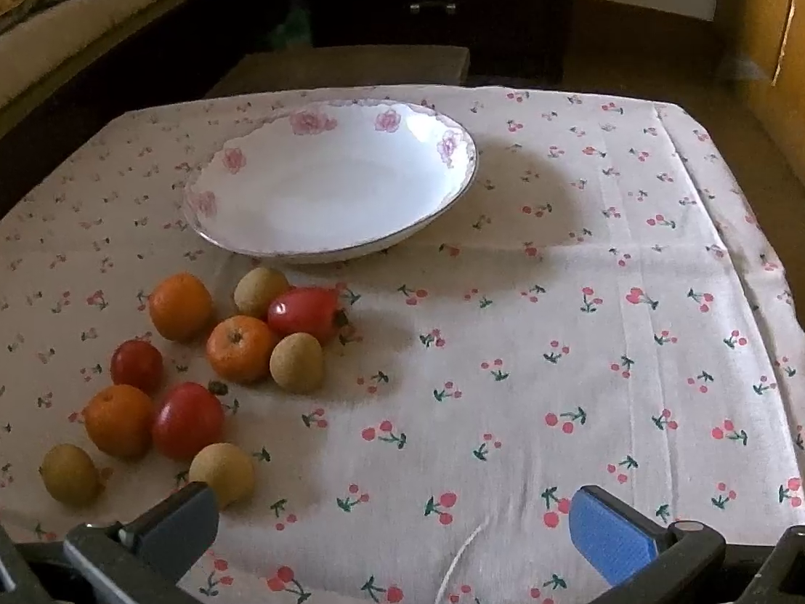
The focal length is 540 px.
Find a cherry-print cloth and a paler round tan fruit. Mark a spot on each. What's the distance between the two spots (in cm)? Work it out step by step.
Cherry-print cloth: pixel (596, 319), depth ≈ 26.6 cm
Paler round tan fruit: pixel (225, 466), depth ≈ 20.9 cm
Gap across the image ≈ 18.4 cm
Depth gap = 26.6 - 20.9 = 5.7 cm
Distance = √(gap across the image² + depth gap²) = √(18.4² + 5.7²) = 19.3 cm
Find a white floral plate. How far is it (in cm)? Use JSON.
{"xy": [330, 181], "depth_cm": 35.3}
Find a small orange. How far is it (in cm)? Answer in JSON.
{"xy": [180, 302], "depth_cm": 26.3}
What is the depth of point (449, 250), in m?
0.304
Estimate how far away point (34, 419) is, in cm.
25.2
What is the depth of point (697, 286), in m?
0.270
